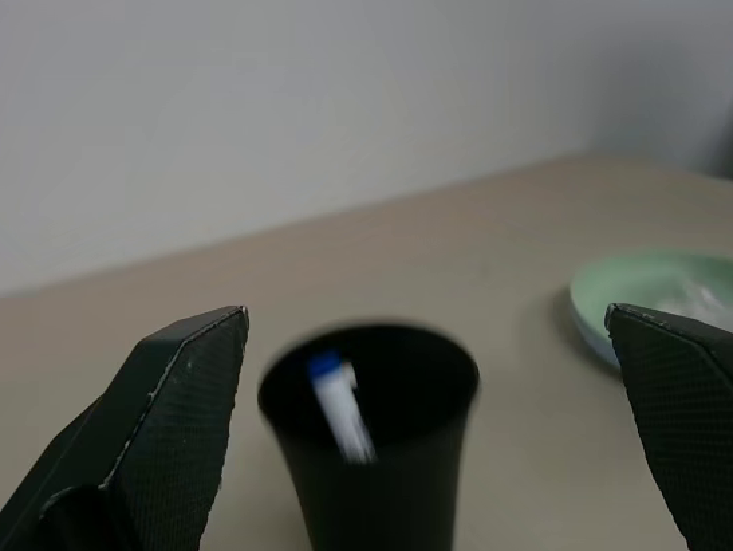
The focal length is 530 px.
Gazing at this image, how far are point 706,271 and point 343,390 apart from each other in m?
0.36

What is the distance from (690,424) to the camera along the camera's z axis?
2.93 inches

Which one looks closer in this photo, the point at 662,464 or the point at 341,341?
the point at 662,464

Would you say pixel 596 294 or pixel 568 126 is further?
pixel 568 126

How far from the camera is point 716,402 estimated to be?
0.07 m

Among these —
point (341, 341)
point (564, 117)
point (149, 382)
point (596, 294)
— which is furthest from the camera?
point (564, 117)

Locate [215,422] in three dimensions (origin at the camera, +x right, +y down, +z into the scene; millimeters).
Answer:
(-24, 24, 85)

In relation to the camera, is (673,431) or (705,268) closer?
(673,431)

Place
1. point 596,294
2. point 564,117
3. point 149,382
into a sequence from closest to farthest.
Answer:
point 149,382 → point 596,294 → point 564,117

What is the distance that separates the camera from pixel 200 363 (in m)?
0.08

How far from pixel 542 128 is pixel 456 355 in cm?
74.5

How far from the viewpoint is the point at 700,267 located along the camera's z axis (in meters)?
0.43

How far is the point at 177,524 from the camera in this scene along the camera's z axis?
71 millimetres

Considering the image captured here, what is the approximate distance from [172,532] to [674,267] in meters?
0.47

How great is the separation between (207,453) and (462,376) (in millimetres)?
135

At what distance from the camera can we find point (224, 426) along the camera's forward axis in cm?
9.1

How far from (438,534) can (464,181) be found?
25.78 inches

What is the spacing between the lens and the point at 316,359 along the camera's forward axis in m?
0.22

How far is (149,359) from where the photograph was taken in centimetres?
7.3

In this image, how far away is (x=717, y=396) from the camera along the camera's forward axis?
0.07m

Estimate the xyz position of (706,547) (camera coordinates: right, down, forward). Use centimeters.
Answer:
(4.8, 3.9, 7.2)

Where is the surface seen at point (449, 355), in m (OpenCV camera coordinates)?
(0.033, 0.032, 0.207)
